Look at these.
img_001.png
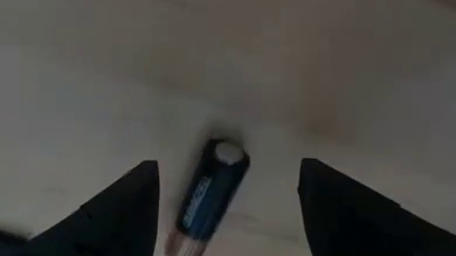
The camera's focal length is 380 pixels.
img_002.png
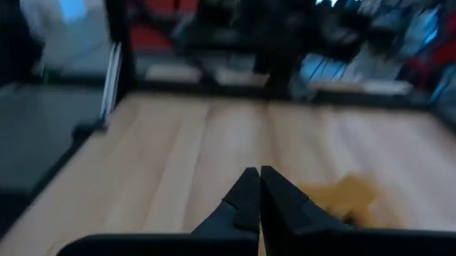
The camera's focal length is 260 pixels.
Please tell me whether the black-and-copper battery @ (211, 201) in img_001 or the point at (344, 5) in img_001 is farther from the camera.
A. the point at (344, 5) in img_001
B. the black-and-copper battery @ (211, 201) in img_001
B.

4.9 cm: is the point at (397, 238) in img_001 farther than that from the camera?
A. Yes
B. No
A.

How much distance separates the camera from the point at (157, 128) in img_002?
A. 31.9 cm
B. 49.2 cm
B.

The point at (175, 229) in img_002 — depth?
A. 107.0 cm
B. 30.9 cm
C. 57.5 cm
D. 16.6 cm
B.

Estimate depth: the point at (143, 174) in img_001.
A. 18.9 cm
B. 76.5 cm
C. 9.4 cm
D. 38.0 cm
C.

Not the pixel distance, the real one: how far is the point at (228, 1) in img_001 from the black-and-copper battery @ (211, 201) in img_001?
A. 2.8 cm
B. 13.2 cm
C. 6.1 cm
C.

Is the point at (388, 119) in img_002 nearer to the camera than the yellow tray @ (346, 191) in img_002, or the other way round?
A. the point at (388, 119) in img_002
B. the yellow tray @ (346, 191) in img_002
B.

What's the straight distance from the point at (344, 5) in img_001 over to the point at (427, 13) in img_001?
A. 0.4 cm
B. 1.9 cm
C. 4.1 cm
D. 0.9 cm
B.

